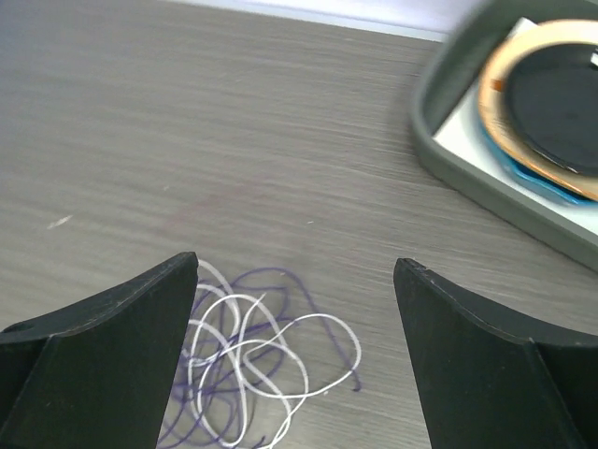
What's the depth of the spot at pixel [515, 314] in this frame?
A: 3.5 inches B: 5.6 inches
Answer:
A: 3.5 inches
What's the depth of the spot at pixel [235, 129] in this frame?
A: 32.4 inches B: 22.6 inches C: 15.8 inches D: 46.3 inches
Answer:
C: 15.8 inches
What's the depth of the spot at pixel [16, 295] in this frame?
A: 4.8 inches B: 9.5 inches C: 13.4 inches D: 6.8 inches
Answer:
C: 13.4 inches
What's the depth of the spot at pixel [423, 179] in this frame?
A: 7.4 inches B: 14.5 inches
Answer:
B: 14.5 inches
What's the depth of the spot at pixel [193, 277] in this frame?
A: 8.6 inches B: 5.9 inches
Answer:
B: 5.9 inches
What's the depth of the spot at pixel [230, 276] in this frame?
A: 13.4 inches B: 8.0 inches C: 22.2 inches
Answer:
A: 13.4 inches
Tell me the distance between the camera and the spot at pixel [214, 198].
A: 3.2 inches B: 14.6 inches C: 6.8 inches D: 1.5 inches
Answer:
B: 14.6 inches
